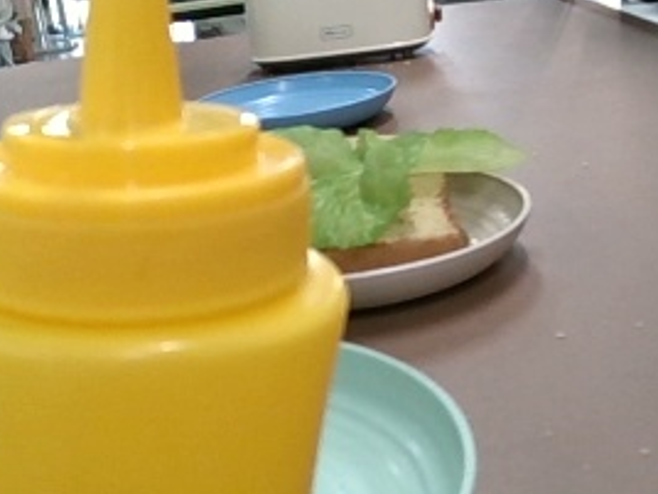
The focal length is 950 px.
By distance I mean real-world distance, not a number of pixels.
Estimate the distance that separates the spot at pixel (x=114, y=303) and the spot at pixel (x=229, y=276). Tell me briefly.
Straight line: 10 millimeters.
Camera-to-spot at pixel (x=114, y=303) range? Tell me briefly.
Roughly 82 millimeters.
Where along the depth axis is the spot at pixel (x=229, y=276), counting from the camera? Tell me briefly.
The spot at pixel (x=229, y=276) sits about 84 millimeters away.
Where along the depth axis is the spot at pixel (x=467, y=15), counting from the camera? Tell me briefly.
Roughly 1516 millimeters.
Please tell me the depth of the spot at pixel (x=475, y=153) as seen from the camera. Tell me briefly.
Close to 541 millimeters.
